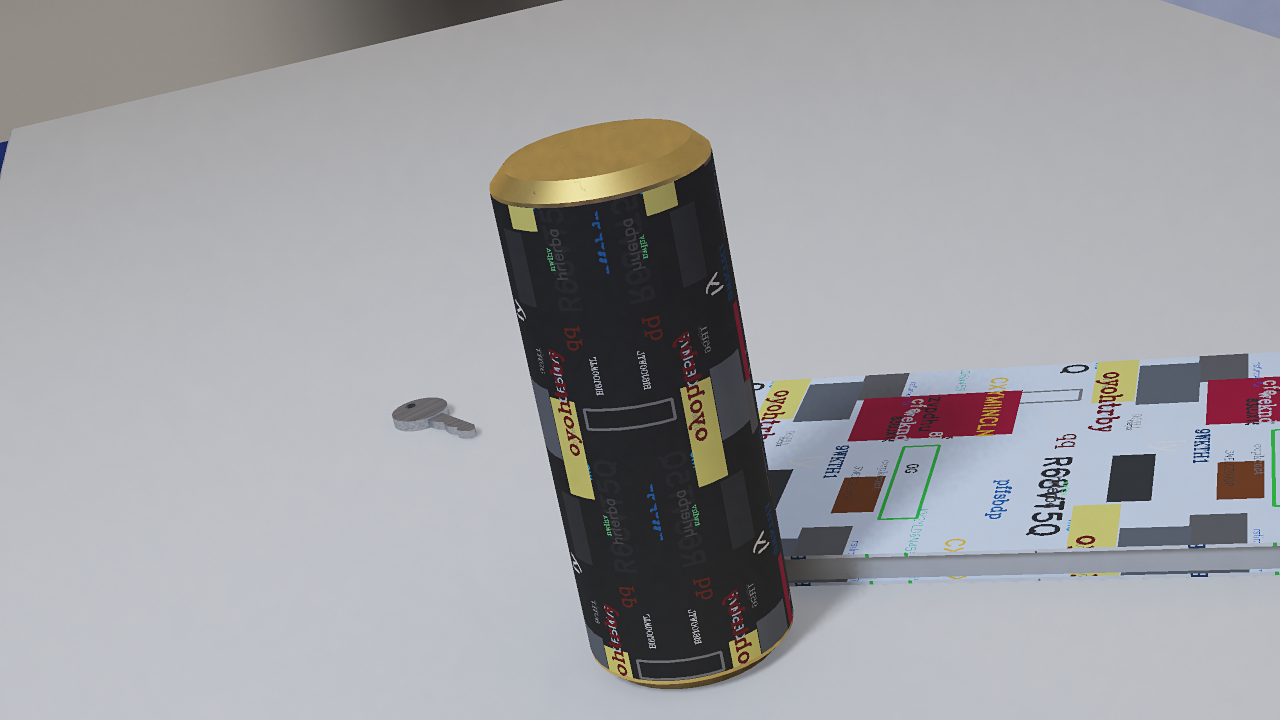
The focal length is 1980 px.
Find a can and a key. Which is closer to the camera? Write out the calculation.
Can: at (646, 398), depth ≈ 45.9 cm
Key: at (430, 417), depth ≈ 67.8 cm
Depths: 45.9 < 67.8
Answer: can
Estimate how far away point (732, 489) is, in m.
0.47
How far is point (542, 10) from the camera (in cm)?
130.7
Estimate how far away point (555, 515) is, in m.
0.60
